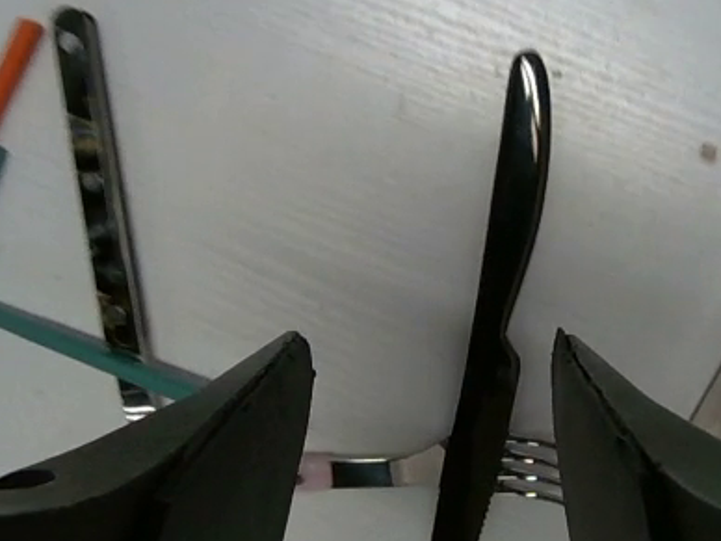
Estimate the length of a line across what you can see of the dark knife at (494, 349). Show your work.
True size ≈ 1.7 cm
Edges: (469, 345), (516, 353)
Size in pixels = √((516 - 469)² + (353 - 345)²) = 48 px
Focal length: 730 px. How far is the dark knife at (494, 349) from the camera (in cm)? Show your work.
Depth = focal length · true size / size in pixels = 730 · 1.7 / 48 = 25.9 cm
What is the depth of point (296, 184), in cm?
25.0
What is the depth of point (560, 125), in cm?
24.0
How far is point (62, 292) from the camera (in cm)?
26.3
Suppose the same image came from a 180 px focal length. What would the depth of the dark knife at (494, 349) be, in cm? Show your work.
Depth = focal length · true size / size in pixels = 180 · 1.7 / 48 = 6.4 cm
